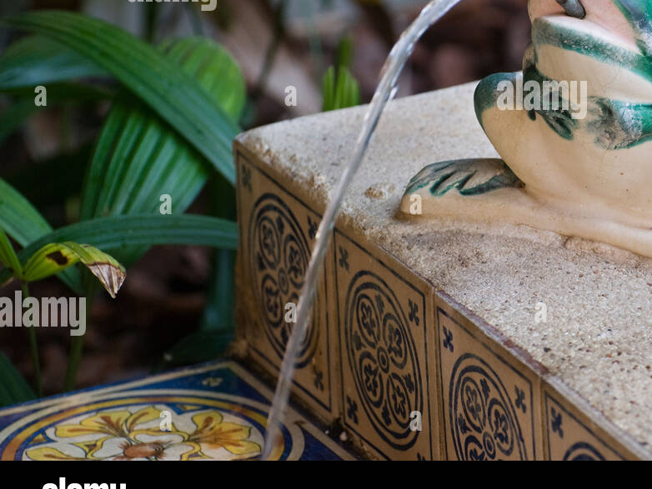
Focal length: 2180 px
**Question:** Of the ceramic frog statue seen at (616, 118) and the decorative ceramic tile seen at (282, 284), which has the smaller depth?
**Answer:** The ceramic frog statue

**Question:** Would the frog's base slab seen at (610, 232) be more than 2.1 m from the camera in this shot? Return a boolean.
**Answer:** False

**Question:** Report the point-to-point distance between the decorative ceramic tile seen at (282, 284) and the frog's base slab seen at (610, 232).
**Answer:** 0.28 m

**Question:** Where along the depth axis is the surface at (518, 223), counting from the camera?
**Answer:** 1.43 m

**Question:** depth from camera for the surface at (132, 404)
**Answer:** 1.53 m

